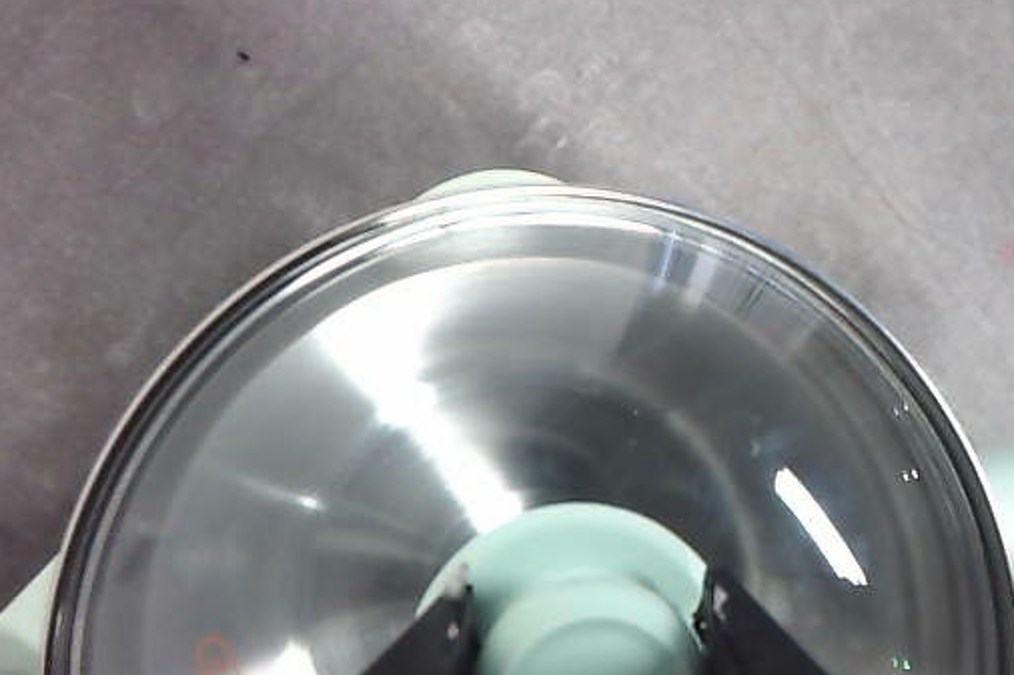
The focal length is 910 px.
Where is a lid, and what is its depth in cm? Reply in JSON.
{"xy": [477, 359], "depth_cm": 16.2}
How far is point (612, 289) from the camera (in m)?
0.17
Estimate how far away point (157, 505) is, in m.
0.15
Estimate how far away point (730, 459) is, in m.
0.17
